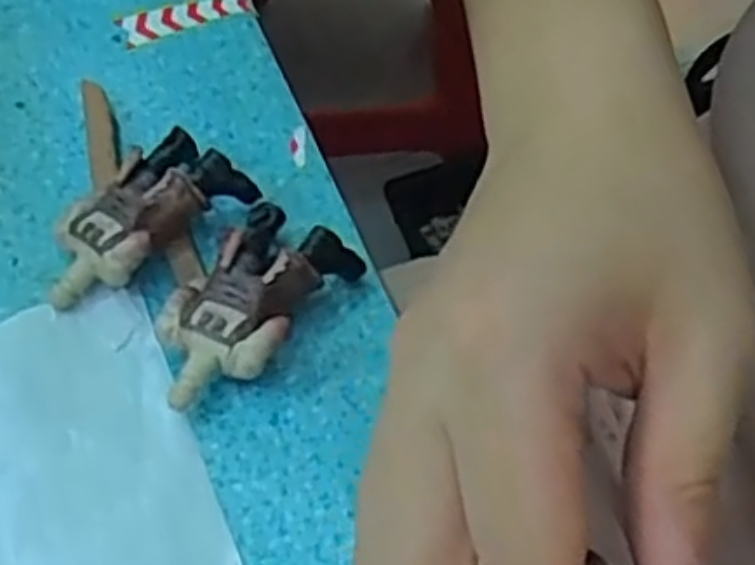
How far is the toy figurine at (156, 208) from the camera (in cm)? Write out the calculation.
Endpoints: (49, 301), (244, 173)
True span ≈ 6.6 cm
Span in pixels = √((244 − 49)² + (301 − 173)²) = 233 px
Focal length ≈ 1030 px
Distance from the camera = focal length × true span ÷ span in pixels = 1030 × 6.6 ÷ 233 = 29.2 cm
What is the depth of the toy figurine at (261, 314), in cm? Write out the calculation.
Endpoints: (169, 403), (339, 238)
True span ≈ 6.4 cm
Span in pixels = √((339 − 169)² + (403 − 238)²) = 237 px
Distance from the camera = focal length × true span ÷ span in pixels = 1030 × 6.4 ÷ 237 = 27.8 cm
